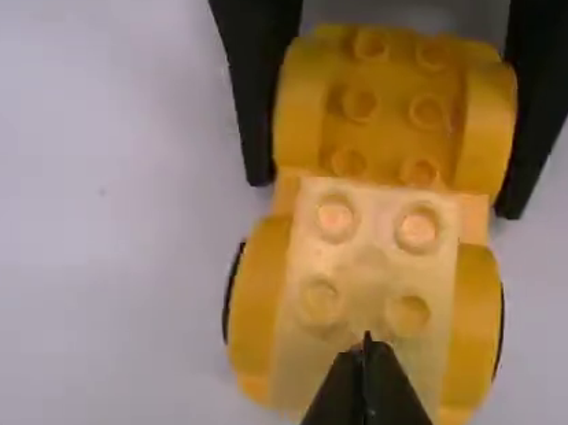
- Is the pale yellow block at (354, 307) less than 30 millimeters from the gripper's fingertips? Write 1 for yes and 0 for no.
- 1
